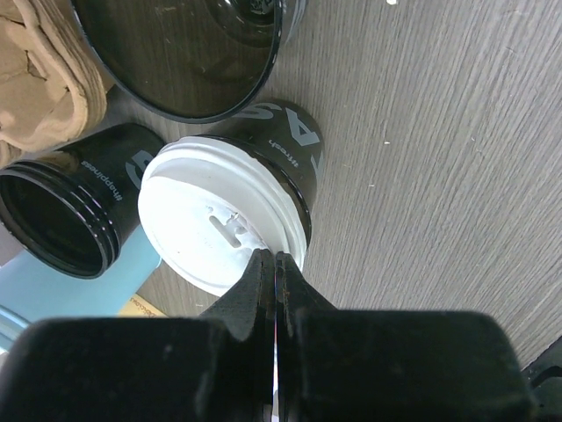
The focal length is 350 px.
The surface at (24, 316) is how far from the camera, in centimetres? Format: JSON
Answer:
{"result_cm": 25.8}
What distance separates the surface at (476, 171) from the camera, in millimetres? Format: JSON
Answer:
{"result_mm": 216}
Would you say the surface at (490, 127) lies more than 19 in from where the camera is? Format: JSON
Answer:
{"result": false}
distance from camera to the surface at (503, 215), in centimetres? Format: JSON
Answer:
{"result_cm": 22.8}
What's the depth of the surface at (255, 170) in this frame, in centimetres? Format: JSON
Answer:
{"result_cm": 14.3}
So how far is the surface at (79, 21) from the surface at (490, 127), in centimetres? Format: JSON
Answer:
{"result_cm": 21.3}
